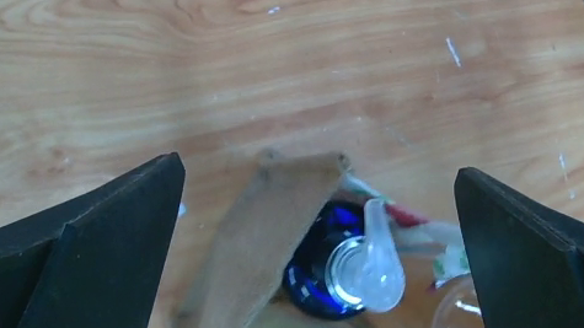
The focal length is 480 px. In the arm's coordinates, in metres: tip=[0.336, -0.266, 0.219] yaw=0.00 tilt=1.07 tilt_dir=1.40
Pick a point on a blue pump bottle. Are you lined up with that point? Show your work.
Blue pump bottle: at (349, 272)
Spot straight below the gripper: (235, 186)
Error right in the picture ≈ 0.026 m
Error up in the picture ≈ -0.035 m
Picture right, in the arm's axes = (cos(yaw), sin(yaw)) = (cos(0.00), sin(0.00)) = (1.000, 0.000)
Picture up, in the arm's axes = (-sin(yaw), cos(yaw)) = (0.000, 1.000)
Move = error right · picture right + error up · picture up = 0.026 · (1.000, 0.000) + (-0.035) · (0.000, 1.000) = (0.026, -0.035) m
New position = tip + move = (0.336, -0.266) + (0.026, -0.035) = (0.362, -0.301) m
Length of the move = √(0.026² + (-0.035)²) = 0.044 m
Lined up (within 0.02 m)? 0.044 ≥ 0.02, so no
